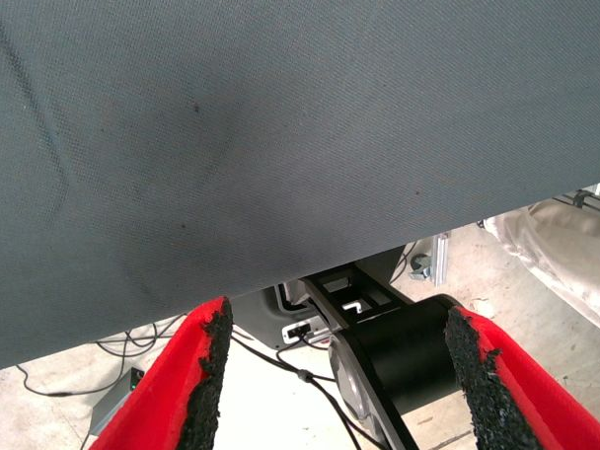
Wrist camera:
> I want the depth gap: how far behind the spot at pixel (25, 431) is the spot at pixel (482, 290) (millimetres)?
376 millimeters
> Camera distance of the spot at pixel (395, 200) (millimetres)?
181 millimeters
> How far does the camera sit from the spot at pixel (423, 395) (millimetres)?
457 millimeters
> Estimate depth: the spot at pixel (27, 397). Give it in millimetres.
1110 millimeters
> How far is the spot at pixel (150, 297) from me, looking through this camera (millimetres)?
162 millimeters
